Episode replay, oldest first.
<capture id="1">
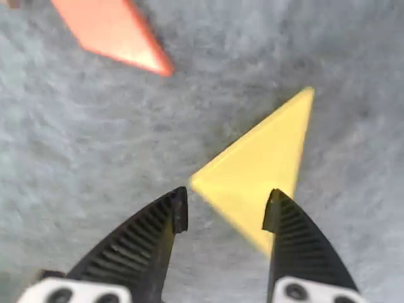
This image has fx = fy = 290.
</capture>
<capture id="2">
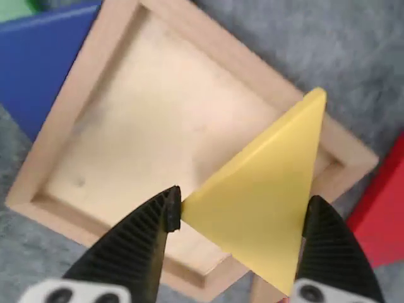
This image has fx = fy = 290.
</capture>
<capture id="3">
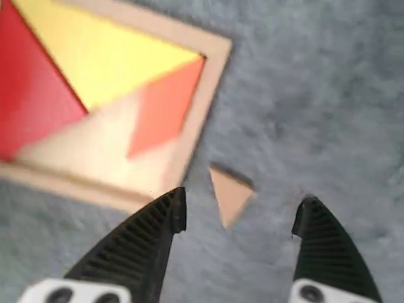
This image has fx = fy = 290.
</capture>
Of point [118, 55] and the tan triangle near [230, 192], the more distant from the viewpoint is the tan triangle near [230, 192].
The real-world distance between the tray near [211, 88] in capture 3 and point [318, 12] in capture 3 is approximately 0.07 metres.
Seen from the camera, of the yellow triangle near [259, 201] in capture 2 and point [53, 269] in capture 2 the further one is point [53, 269] in capture 2.
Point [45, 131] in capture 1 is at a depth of 0.14 metres.
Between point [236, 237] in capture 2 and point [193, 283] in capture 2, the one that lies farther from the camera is point [193, 283] in capture 2.
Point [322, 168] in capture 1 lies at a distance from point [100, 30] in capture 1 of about 0.12 metres.
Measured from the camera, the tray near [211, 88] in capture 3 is 0.16 metres away.
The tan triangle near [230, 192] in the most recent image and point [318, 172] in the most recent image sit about 0.06 metres from each other.
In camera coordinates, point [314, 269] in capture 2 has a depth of 0.08 metres.
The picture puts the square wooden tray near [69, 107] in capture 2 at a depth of 0.13 metres.
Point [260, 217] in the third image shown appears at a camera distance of 0.20 metres.
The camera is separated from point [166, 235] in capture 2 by 0.11 metres.
